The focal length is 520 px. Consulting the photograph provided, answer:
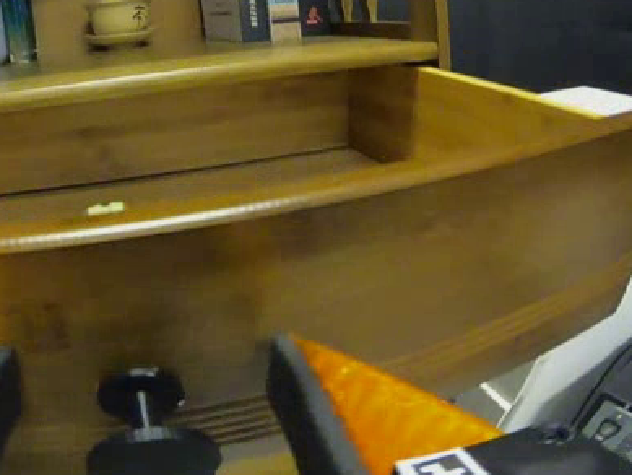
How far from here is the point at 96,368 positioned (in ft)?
0.50

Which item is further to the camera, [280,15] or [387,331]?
[280,15]

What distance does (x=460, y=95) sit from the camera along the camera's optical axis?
1.258 feet

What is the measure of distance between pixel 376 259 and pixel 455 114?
26.4 centimetres

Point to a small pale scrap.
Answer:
(106, 209)

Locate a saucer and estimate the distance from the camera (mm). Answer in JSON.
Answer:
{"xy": [119, 39], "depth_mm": 585}

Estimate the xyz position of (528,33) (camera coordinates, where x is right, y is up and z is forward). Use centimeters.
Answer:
(62.4, 56.2, 124.1)

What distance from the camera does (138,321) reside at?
0.491 ft

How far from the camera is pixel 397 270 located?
0.18 m

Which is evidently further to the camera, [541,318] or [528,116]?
[528,116]

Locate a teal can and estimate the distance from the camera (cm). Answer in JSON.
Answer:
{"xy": [15, 5], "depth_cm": 51.2}

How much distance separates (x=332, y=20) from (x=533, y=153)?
1.538ft

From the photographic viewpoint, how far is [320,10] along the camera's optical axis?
1.838 ft

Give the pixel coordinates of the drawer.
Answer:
(125, 274)

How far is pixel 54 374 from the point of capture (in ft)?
0.48

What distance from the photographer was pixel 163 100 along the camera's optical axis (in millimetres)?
474

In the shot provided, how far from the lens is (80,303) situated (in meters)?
0.14

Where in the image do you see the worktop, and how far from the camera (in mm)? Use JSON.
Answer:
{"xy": [223, 62], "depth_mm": 381}

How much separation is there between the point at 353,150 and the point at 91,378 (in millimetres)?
458

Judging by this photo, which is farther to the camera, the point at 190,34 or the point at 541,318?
the point at 190,34

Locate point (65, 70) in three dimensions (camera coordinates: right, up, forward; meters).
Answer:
(-0.227, 0.174, 0.418)

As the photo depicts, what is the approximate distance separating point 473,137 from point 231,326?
0.948 feet
